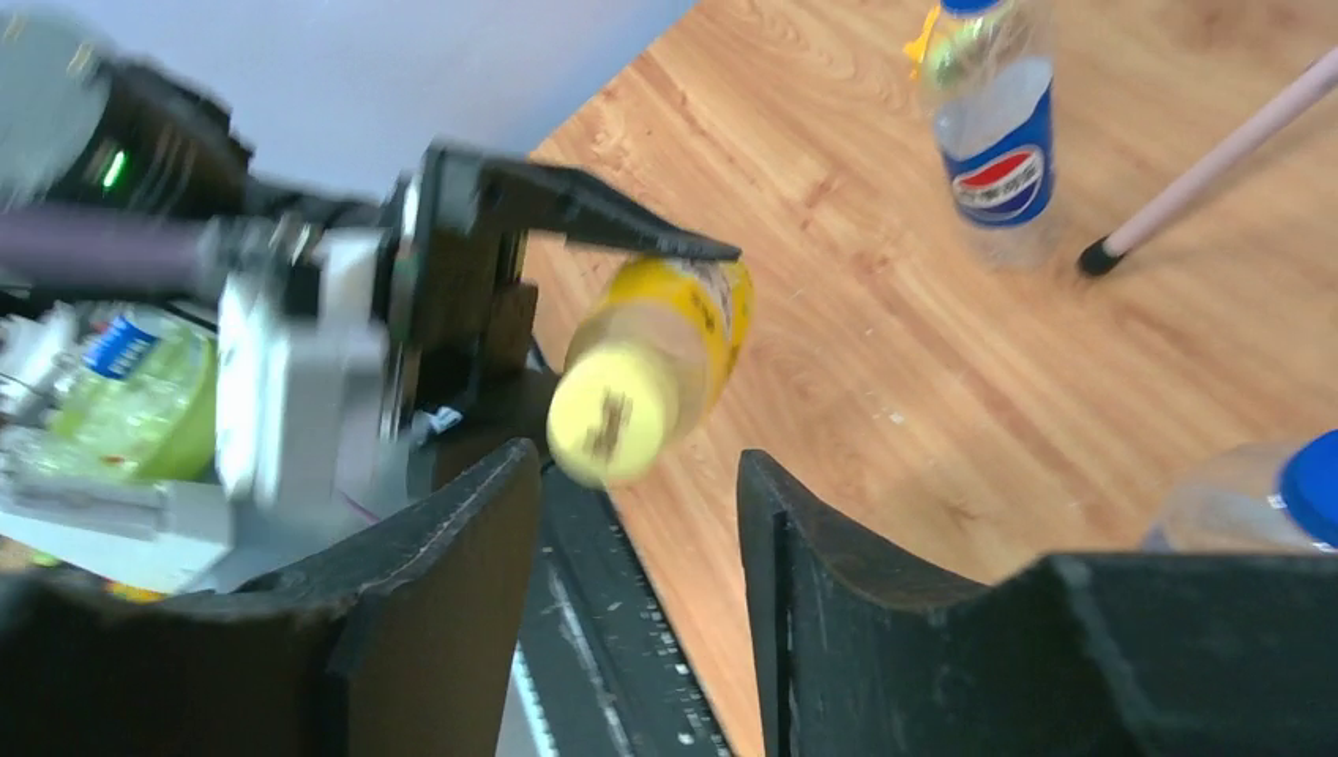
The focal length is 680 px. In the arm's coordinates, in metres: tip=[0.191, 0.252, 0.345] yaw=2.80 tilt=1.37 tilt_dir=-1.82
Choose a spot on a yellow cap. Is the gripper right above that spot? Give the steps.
Yellow cap: pixel (616, 401)
Going straight down, the gripper lands at: (888, 626)
Gap right in the picture ~ -0.007 m
Gap up in the picture ~ 0.016 m
Picture right, in the arm's axes = (cos(yaw), sin(yaw)) = (cos(2.80), sin(2.80)) = (-0.942, 0.335)
Picture up, in the arm's axes = (-sin(yaw), cos(yaw)) = (-0.335, -0.942)
Move = gap right * picture right + gap up * picture up = -0.007 * (-0.942, 0.335) + 0.016 * (-0.335, -0.942) = (0.001, -0.017) m
Goal = tip + move = (0.191, 0.252) + (0.001, -0.017) = (0.192, 0.235) m
Distance to move = sqrt(0.001**2 + (-0.017)**2) = 0.017 m
Lined up (within 0.02 m)? 0.017 < 0.02, so yes
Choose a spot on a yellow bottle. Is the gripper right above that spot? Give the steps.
Yellow bottle: pixel (657, 343)
Going straight down, the gripper lands at: (888, 626)
Gap right in the picture ~ -0.003 m
Gap up in the picture ~ 0.037 m
Picture right, in the arm's axes = (cos(yaw), sin(yaw)) = (cos(2.80), sin(2.80)) = (-0.942, 0.335)
Picture up, in the arm's axes = (-sin(yaw), cos(yaw)) = (-0.335, -0.942)
Move = gap right * picture right + gap up * picture up = -0.003 * (-0.942, 0.335) + 0.037 * (-0.335, -0.942) = (-0.010, -0.036) m
Goal = tip + move = (0.191, 0.252) + (-0.010, -0.036) = (0.181, 0.216) m
Distance to move = sqrt((-0.010)**2 + (-0.036)**2) = 0.037 m
Lined up (within 0.02 m)? 0.037 >= 0.02, so no
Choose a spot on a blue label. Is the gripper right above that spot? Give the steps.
Blue label: pixel (1001, 180)
Going straight down, the gripper lands at: (888, 626)
Gap right in the picture ~ 0.111 m
Gap up in the picture ~ 0.213 m
Picture right, in the arm's axes = (cos(yaw), sin(yaw)) = (cos(2.80), sin(2.80)) = (-0.942, 0.335)
Picture up, in the arm's axes = (-sin(yaw), cos(yaw)) = (-0.335, -0.942)
Move = gap right * picture right + gap up * picture up = 0.111 * (-0.942, 0.335) + 0.213 * (-0.335, -0.942) = (-0.176, -0.163) m
Goal = tip + move = (0.191, 0.252) + (-0.176, -0.163) = (0.015, 0.089) m
Distance to move = sqrt((-0.176)**2 + (-0.163)**2) = 0.240 m
Lined up (within 0.02 m)? 0.240 >= 0.02, so no
